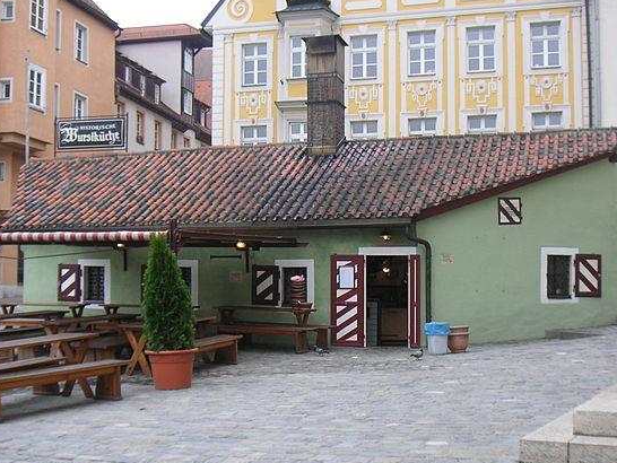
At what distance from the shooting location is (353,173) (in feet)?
58.5

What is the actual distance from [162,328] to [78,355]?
1.88m

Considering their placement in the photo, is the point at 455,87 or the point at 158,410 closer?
the point at 158,410

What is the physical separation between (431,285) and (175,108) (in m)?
30.4

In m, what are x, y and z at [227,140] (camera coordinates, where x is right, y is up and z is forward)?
(-3.10, 3.49, 30.92)

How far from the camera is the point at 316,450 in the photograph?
22.6 feet

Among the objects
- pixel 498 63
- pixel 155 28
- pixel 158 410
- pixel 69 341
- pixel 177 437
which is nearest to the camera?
pixel 177 437

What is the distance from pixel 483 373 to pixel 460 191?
530 centimetres

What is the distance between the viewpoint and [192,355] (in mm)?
11286

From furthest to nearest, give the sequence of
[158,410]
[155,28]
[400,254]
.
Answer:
[155,28], [400,254], [158,410]

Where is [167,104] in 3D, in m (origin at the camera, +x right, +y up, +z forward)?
(-7.60, 6.87, 43.59)

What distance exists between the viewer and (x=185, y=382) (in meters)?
11.2

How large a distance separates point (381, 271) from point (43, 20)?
19.3 metres

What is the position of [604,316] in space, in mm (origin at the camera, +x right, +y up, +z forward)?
(6302, -1820, 17005)

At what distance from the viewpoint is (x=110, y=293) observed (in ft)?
59.3

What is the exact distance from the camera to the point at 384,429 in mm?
7683

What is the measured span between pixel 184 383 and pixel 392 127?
63.0ft

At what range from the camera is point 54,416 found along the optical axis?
925 centimetres

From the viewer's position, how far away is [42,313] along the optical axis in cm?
1544

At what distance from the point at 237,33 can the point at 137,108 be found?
10.9 m

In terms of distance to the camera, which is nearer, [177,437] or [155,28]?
[177,437]

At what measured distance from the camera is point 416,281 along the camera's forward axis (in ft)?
52.4
